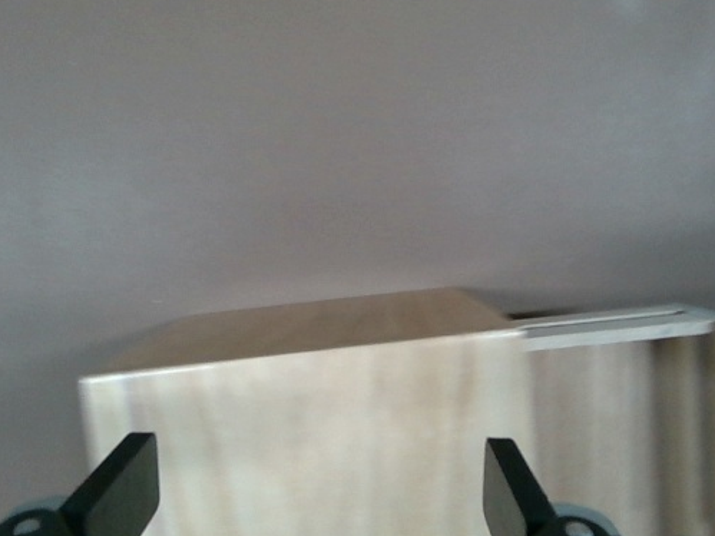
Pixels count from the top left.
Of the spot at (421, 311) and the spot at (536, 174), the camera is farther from the spot at (536, 174).
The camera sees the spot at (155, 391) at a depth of 12.6 in.
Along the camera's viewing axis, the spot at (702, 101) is 20.5 in out.
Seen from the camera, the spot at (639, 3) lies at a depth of 20.2 in.
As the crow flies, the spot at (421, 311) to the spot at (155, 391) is 7.5 in.
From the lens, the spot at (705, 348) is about 16.5 in away.
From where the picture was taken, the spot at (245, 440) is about 12.7 in away.
